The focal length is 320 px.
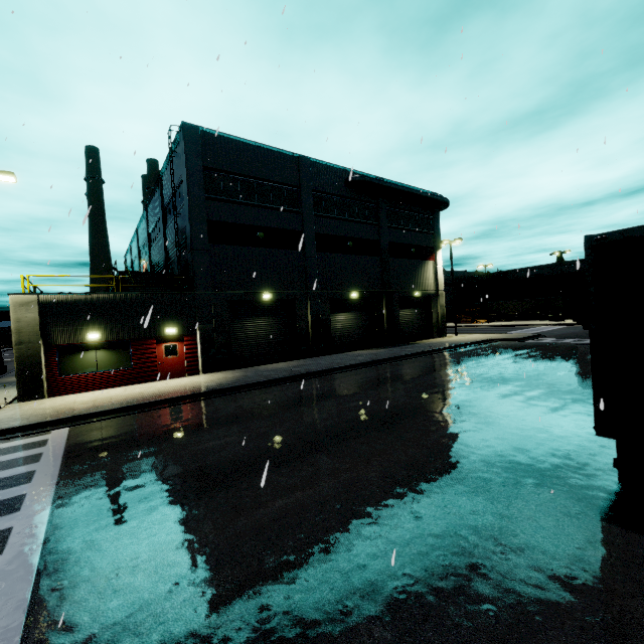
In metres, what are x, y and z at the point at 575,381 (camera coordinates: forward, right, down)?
(12.50, 9.82, 2.32)

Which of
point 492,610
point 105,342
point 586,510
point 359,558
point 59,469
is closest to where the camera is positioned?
point 492,610

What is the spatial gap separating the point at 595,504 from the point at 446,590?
122 inches

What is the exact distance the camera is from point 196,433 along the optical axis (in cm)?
952

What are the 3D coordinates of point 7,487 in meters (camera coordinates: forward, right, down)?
(6.86, -6.70, 3.53)

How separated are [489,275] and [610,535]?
81.7 m

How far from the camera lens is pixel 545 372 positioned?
569 inches

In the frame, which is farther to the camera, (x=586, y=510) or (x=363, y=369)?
(x=363, y=369)

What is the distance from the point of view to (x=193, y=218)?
19125 mm

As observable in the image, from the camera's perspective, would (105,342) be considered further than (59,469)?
Yes

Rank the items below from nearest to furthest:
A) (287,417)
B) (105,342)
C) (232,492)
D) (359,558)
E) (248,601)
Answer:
(248,601), (359,558), (232,492), (287,417), (105,342)

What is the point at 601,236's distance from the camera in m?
4.44

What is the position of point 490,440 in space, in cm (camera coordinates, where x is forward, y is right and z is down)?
(759, 397, 279)

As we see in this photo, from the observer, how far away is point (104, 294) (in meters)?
16.6

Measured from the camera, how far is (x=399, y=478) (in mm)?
6125

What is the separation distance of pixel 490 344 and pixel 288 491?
25209 mm

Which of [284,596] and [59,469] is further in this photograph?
[59,469]

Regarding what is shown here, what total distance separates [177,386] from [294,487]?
1167cm

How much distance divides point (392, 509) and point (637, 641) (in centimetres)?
283

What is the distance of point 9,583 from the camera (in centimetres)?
417

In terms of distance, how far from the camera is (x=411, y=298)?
31328 mm

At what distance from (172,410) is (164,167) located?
19.9 meters

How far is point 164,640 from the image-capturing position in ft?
10.7
